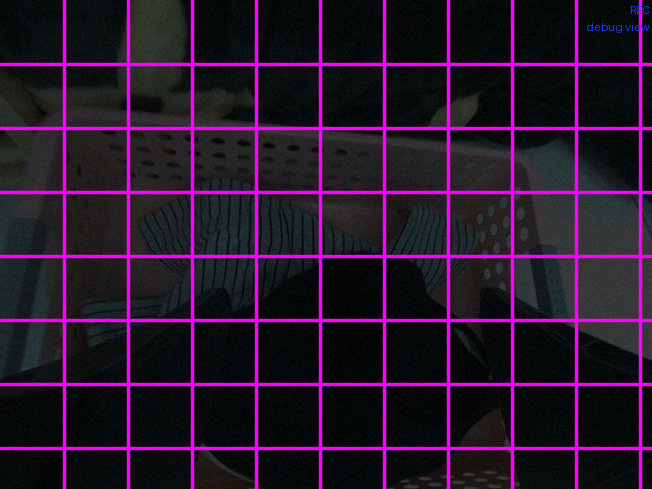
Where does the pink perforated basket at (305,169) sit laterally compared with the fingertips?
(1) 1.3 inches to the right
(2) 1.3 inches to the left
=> (2)
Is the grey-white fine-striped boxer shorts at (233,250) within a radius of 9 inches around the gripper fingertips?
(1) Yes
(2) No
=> (1)
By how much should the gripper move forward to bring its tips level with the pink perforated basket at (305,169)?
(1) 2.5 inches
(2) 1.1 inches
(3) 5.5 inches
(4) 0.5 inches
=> (3)
